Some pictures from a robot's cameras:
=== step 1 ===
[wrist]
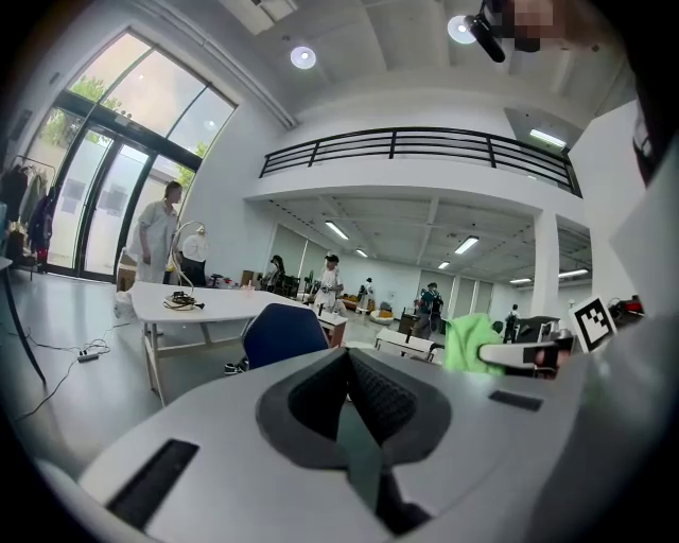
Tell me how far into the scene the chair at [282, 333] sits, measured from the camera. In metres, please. 0.79
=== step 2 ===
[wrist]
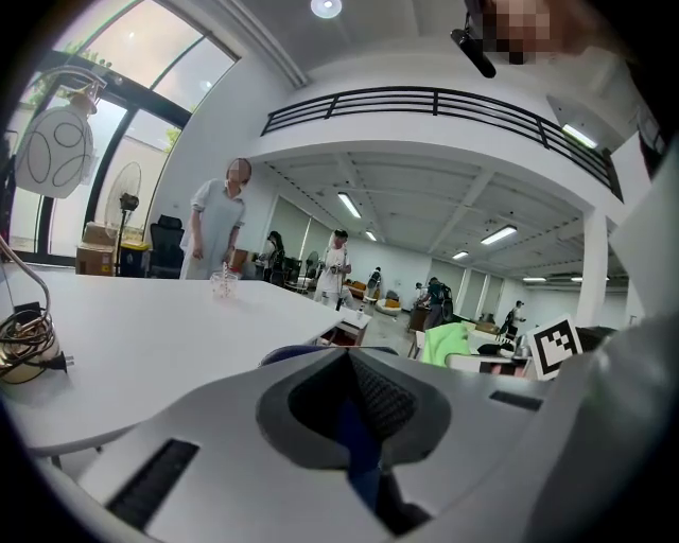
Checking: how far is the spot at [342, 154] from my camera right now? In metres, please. 1.99
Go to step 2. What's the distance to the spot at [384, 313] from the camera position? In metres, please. 5.03
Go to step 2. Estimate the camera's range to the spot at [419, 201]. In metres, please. 2.91
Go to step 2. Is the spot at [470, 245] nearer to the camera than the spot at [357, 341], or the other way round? spot at [357, 341]
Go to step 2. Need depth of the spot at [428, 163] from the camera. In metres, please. 1.79
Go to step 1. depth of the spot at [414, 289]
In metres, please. 5.19
